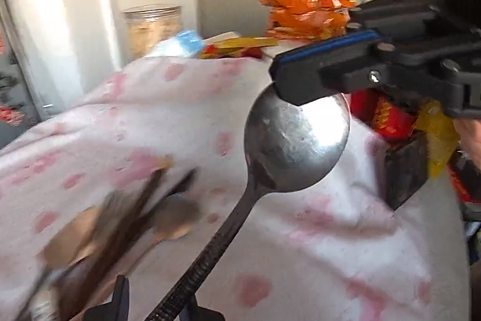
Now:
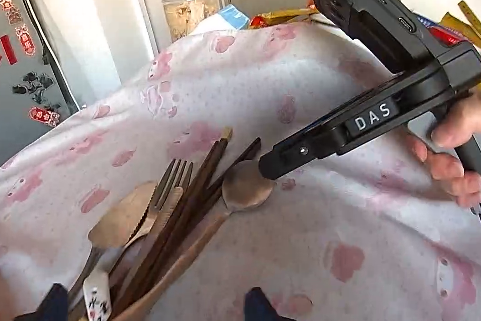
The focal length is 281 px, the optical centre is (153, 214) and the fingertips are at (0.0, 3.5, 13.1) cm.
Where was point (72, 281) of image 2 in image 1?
[25, 294]
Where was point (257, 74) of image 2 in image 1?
[199, 107]
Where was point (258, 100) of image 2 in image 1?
[197, 132]
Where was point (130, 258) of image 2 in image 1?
[73, 277]
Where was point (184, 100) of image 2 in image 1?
[131, 126]
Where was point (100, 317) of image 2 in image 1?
out of view
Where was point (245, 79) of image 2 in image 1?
[187, 111]
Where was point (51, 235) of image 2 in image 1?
[8, 251]
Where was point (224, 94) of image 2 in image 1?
[168, 123]
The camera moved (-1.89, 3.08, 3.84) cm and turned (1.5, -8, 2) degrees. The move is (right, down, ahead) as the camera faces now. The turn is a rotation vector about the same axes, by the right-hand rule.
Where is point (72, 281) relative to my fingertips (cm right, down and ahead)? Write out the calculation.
Match in image 1: (25, 294)
Lens distortion: too large to triangulate
Estimated depth ~ 19.5 cm
Right of the camera ~ -5.9 cm
Down from the camera ~ 4.8 cm
From the fingertips = (right, down, depth) - fingertips = (-5.9, 4.8, 19.5) - (0.0, 3.5, 13.1) = (-5.9, 1.3, 6.4) cm
Is that point where the fingertips would close? no
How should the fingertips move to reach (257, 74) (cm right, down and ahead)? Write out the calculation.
Match in image 1: (199, 107)
Lens distortion: too large to triangulate
Estimated depth ~ 23.8 cm
Right of the camera ~ 10.3 cm
Down from the camera ~ -13.8 cm
From the fingertips = (right, down, depth) - fingertips = (10.3, -13.8, 23.8) - (0.0, 3.5, 13.1) = (10.3, -17.3, 10.7) cm
Is that point where the fingertips would close? no
